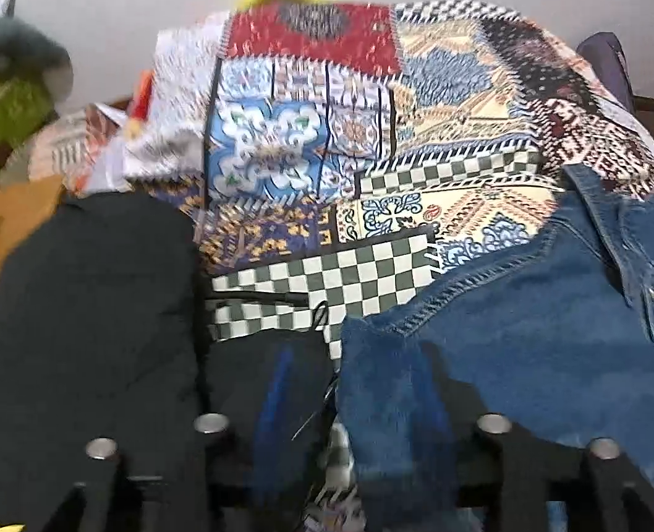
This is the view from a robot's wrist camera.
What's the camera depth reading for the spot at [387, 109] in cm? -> 44.1
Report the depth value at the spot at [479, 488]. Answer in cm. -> 6.2
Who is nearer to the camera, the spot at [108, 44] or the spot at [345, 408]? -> spot at [345, 408]
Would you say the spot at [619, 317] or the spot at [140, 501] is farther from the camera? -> spot at [619, 317]
